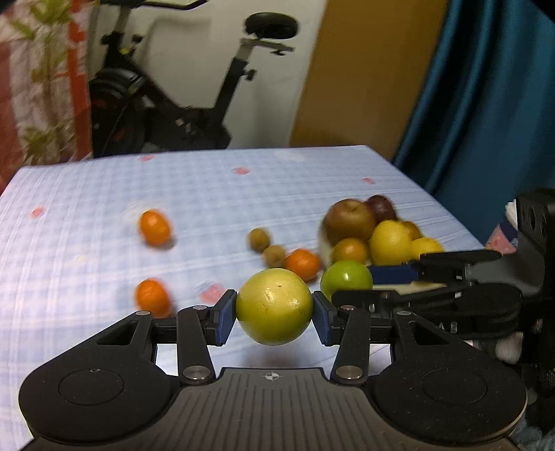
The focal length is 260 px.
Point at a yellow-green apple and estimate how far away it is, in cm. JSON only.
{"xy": [274, 305], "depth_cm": 12.9}
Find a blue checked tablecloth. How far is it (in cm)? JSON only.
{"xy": [104, 243], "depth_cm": 26.6}
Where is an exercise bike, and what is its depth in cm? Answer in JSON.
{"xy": [167, 104], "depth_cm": 75.5}
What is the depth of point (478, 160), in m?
0.453
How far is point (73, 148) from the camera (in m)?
0.791
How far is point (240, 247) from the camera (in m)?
0.308
